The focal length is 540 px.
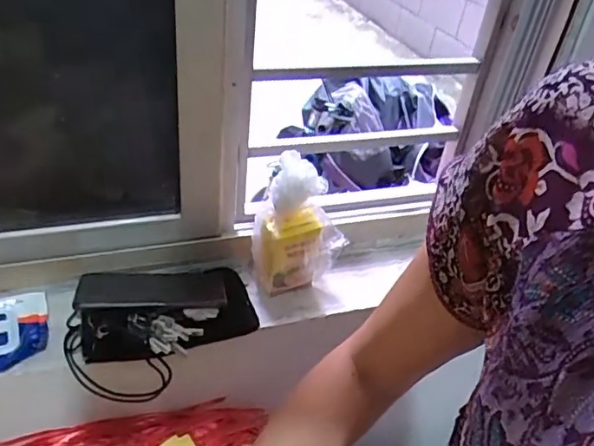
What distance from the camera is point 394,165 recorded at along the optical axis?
5.687 feet

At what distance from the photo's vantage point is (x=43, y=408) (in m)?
0.627

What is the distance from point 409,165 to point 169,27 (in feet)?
4.413

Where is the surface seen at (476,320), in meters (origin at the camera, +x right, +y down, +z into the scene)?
(0.112, 0.061, 0.333)

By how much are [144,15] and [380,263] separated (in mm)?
483

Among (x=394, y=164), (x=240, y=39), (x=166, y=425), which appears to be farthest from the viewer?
(x=394, y=164)

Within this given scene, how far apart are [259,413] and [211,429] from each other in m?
0.089

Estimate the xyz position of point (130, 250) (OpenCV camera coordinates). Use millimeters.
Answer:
(-202, 33, 648)

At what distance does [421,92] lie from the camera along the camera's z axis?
176.0 cm

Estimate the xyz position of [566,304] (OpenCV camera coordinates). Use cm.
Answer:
(11.4, 3.5, 22.6)

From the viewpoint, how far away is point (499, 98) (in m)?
0.760

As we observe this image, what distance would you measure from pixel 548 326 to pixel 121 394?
51.2 centimetres

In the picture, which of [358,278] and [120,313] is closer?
[120,313]

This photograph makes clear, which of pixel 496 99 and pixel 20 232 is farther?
pixel 496 99

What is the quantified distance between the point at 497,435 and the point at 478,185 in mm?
128

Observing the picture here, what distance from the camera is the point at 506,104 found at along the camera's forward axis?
753mm

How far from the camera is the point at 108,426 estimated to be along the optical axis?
0.655m

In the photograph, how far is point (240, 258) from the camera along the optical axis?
71.4 centimetres

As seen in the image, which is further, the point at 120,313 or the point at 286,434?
the point at 120,313

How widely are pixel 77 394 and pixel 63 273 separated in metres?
0.143

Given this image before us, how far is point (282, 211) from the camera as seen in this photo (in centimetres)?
63.4

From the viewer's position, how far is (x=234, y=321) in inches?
24.62

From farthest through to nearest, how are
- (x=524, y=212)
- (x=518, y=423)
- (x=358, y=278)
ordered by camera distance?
(x=358, y=278)
(x=524, y=212)
(x=518, y=423)
